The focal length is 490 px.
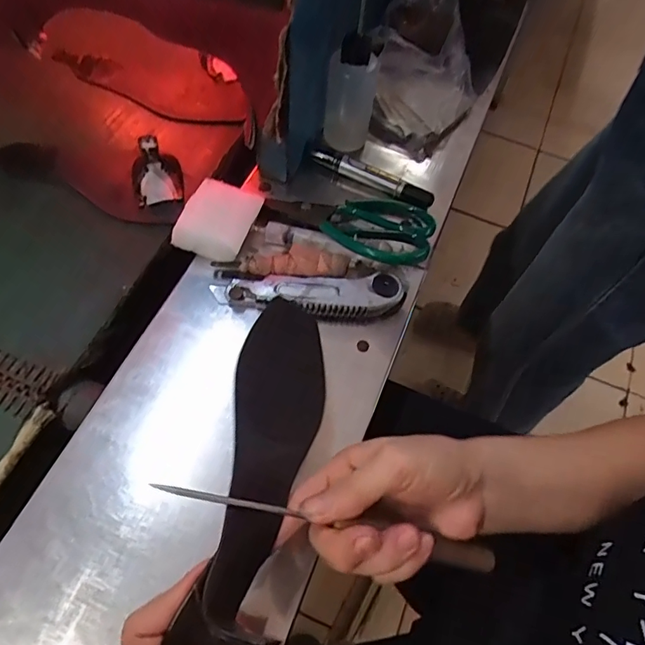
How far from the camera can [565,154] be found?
5.935 feet

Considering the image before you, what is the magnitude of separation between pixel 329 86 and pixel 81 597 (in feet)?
1.564

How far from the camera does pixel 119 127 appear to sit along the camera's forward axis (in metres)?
0.552

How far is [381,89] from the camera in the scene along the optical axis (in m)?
0.543

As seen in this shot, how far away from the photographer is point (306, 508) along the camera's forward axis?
0.272 metres

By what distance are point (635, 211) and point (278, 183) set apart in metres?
0.383

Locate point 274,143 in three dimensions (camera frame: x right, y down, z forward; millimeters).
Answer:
(-44, -164, 450)

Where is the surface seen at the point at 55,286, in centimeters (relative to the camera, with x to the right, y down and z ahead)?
(-23.7, -3.2, 43.6)

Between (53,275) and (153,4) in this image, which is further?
(53,275)

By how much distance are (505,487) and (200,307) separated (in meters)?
0.274

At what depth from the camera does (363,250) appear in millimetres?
423

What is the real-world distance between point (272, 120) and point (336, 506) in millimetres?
321

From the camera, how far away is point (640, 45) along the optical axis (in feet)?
6.462

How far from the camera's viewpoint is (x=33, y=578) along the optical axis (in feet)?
1.045

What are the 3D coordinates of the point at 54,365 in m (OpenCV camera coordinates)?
(-0.219, 0.036, 0.402)

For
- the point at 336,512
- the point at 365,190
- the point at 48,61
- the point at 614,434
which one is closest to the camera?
the point at 336,512

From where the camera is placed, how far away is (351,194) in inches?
20.71

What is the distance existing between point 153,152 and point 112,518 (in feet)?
1.093

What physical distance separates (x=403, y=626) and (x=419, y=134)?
462 mm

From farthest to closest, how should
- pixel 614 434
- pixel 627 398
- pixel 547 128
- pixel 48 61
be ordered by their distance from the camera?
pixel 547 128
pixel 627 398
pixel 48 61
pixel 614 434

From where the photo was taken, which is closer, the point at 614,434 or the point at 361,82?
the point at 614,434

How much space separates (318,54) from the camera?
18.28 inches
